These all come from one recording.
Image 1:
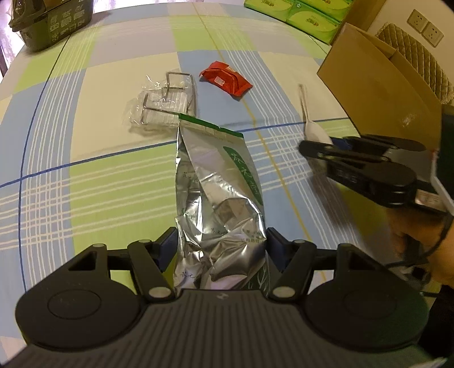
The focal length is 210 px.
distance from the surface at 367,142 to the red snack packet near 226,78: 18.7 centimeters.
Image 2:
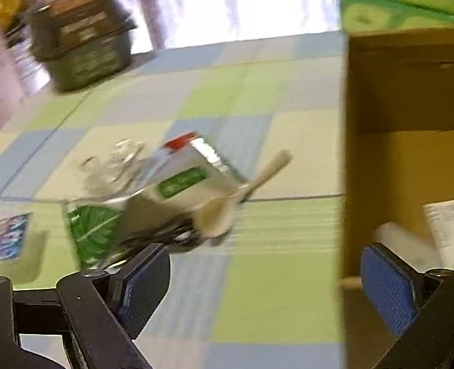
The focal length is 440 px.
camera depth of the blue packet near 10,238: 44.8 centimeters.
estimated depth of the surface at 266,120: 58.3 centimeters.
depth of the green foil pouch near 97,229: 43.3 centimeters.
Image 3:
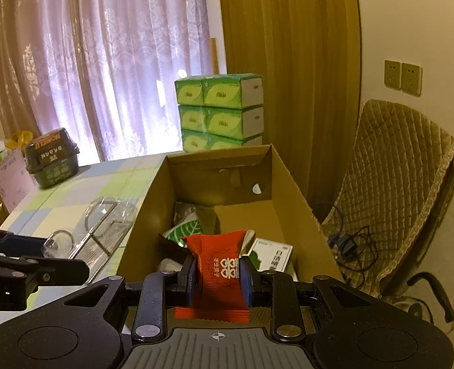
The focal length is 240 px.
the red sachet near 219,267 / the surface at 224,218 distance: 34.8 centimeters.
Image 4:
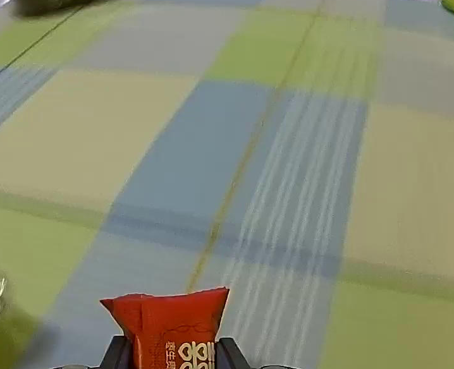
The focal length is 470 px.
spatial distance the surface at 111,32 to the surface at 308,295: 37.3 centimeters.
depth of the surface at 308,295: 24.0 centimeters.
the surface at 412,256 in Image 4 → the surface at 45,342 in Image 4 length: 20.7 centimeters.
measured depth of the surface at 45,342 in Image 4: 22.0 centimeters.
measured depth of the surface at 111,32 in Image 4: 48.8 centimeters.
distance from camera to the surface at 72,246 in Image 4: 26.8 centimeters.
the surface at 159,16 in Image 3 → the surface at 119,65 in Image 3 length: 42.0 centimeters.
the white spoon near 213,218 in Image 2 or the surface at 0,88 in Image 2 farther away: The surface at 0,88 in Image 2.
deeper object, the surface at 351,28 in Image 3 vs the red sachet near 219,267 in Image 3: The surface at 351,28 in Image 3.
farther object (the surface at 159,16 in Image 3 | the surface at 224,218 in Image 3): The surface at 159,16 in Image 3.
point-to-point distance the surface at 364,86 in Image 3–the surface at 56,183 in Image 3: 115.6 centimeters.
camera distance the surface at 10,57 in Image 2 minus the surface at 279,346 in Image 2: 115.9 centimeters.
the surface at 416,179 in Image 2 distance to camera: 42.9 centimeters.
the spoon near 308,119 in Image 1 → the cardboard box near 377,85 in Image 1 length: 12.8 centimeters.
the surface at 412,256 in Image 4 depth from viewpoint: 25.7 centimeters.
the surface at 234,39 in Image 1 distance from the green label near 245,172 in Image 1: 31.8 centimeters.
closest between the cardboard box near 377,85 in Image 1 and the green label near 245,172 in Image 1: The green label.
